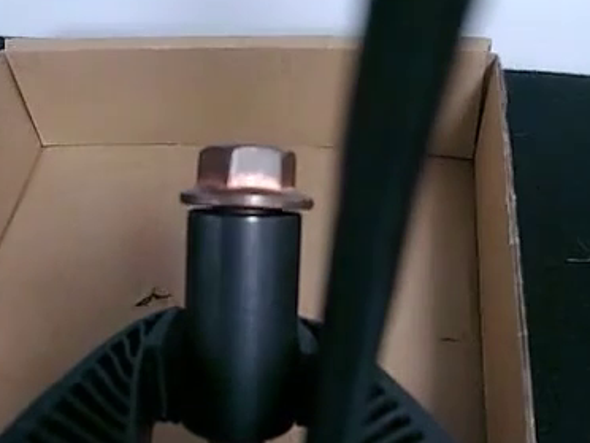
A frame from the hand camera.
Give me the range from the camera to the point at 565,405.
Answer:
Maybe 196 mm.
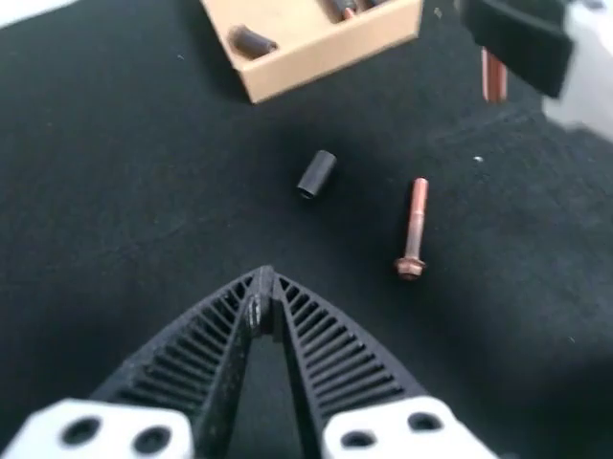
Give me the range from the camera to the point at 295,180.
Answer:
Maybe 328 mm.
